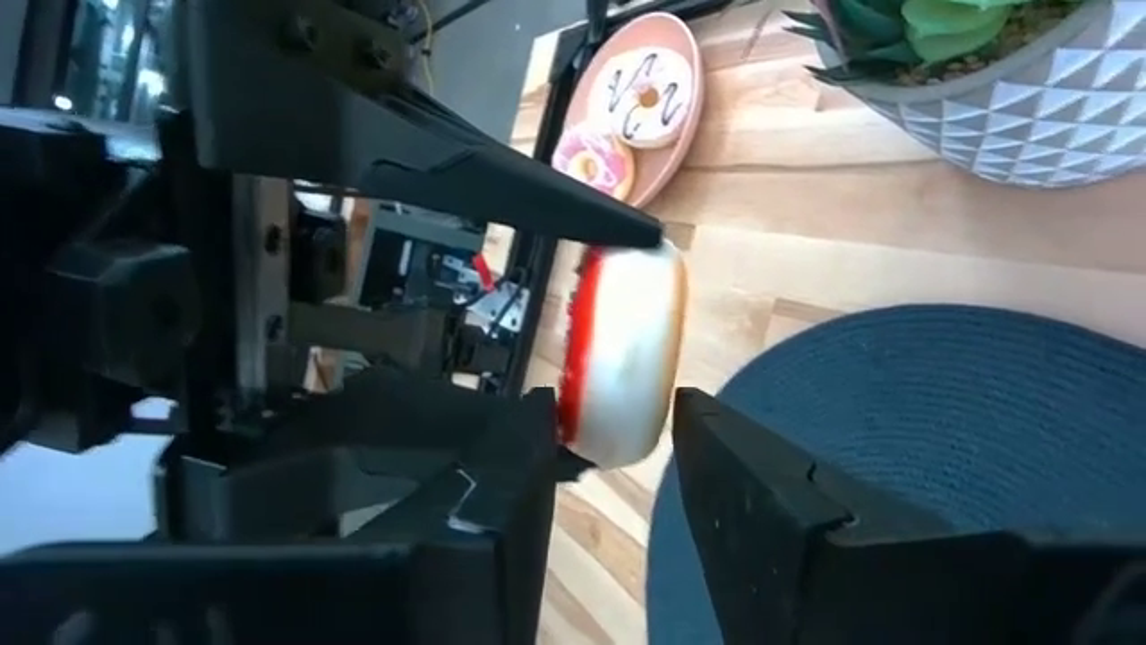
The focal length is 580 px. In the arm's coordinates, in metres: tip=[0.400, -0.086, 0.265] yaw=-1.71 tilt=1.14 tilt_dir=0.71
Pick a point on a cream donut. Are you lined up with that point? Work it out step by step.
Cream donut: at (627, 305)
Spot straight below the gripper: (625, 418)
Gap right in the picture ≈ 0.015 m
Gap up in the picture ≈ 0.016 m
Picture right, in the arm's axes = (cos(yaw), sin(yaw)) = (cos(-1.71), sin(-1.71)) = (-0.139, -0.990)
Picture up, in the arm's axes = (-sin(yaw), cos(yaw)) = (0.990, -0.139)
Move = gap right * picture right + gap up * picture up = 0.015 * (-0.139, -0.990) + 0.016 * (0.990, -0.139) = (0.014, -0.017) m
Target = tip + move = (0.400, -0.086) + (0.014, -0.017) = (0.414, -0.103) m
Distance to move = sqrt(0.014^2 + (-0.017)^2) = 0.022 m
Lined up (within 0.02 m)? 0.022 >= 0.02, so no
